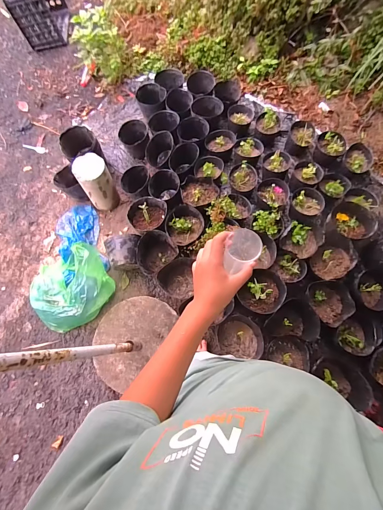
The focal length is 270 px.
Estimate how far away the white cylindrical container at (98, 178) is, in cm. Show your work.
Edges: (82, 155), (110, 211)
Physical span ≈ 31.9 cm
Span in the image = sqrt((110 - 82)^2 + (211 - 155)^2) = 63 px
Depth = focal length * physical span / span in the image = 270 * 31.9 / 63 = 136.7 cm
